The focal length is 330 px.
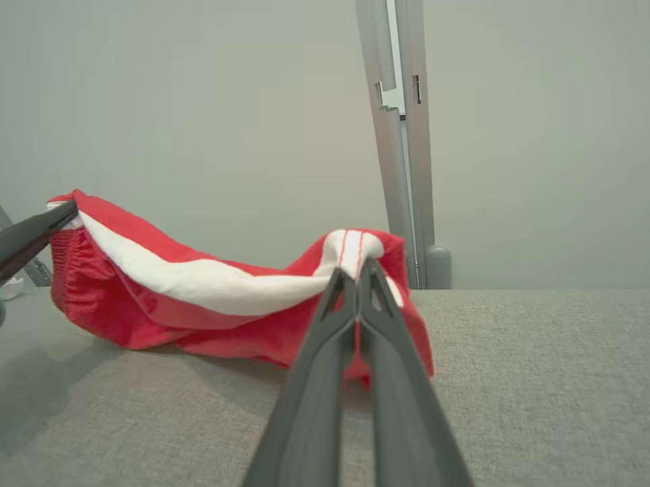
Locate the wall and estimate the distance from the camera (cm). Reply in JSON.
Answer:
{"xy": [590, 135], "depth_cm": 38.5}

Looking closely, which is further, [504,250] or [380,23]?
[504,250]

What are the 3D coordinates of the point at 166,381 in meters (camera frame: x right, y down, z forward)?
(-0.110, 0.096, 0.238)

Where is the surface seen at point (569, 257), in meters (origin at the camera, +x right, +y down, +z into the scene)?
(0.363, 0.021, 0.471)

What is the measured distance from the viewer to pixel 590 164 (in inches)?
15.80

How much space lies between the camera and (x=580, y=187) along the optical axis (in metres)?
0.419

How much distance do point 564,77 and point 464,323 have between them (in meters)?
0.336

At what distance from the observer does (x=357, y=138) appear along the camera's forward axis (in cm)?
47.9

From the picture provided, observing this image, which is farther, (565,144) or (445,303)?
(565,144)

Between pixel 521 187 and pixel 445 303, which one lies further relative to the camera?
pixel 521 187

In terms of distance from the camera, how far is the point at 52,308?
0.379m

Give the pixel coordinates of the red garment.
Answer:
(135,310)

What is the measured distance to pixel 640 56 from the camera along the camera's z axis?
0.330 m

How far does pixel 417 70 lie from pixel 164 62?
0.375 metres

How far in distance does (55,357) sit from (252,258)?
39.3 centimetres

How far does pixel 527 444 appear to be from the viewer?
5.93 inches

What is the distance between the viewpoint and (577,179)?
415 millimetres

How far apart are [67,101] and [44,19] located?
128 millimetres

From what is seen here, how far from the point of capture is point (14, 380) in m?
0.275
